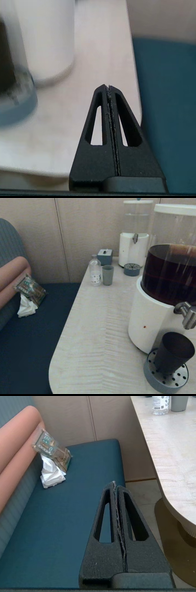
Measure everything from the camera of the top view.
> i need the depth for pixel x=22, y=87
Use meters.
0.311 m
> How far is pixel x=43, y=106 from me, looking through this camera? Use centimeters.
34.4 cm
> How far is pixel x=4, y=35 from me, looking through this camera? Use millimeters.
250 mm
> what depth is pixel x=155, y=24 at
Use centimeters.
132.8 cm
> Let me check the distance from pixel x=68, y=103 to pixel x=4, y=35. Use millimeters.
164 mm
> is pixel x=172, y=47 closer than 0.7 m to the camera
no
